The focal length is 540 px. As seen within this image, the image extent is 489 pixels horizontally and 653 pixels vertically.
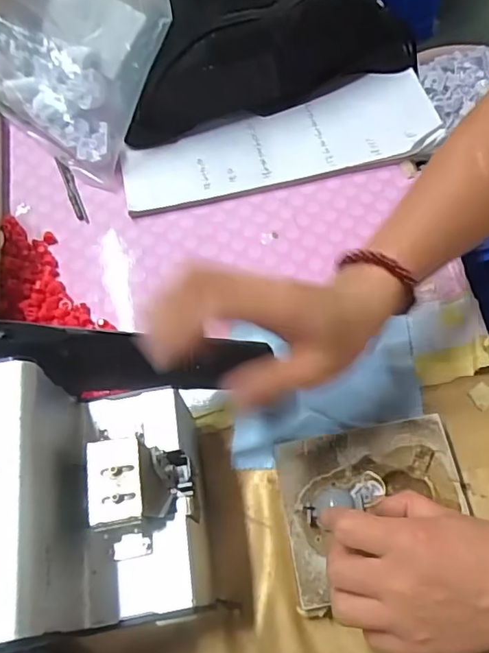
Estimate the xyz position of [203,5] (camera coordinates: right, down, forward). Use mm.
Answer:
(-32, -276, 497)

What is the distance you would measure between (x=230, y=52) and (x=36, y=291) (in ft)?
0.859

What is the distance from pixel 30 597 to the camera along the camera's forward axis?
233mm

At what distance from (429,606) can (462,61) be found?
37.45 inches

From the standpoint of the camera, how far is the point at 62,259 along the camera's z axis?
1.637 ft

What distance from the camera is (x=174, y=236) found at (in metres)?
0.493

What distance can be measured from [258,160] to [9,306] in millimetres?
246

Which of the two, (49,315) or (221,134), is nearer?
(49,315)

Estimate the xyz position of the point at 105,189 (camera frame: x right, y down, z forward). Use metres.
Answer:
(-0.123, -0.124, 0.528)

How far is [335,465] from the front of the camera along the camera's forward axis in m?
0.351

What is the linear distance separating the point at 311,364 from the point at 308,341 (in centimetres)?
1.3

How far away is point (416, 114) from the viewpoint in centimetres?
52.5

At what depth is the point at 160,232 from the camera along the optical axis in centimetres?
49.8

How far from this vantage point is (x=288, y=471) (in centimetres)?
35.4

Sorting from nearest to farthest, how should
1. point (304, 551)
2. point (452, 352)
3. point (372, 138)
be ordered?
1. point (304, 551)
2. point (452, 352)
3. point (372, 138)

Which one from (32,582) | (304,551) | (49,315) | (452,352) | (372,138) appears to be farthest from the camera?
(372,138)

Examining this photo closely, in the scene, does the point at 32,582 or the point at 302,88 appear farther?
the point at 302,88

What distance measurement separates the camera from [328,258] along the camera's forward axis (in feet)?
1.500

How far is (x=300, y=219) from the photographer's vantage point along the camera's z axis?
1.566ft

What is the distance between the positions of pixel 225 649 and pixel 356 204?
361mm

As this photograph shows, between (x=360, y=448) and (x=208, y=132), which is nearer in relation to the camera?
(x=360, y=448)

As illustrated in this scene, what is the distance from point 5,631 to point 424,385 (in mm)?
296

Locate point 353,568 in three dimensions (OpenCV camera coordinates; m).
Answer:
(0.058, 0.128, 0.275)
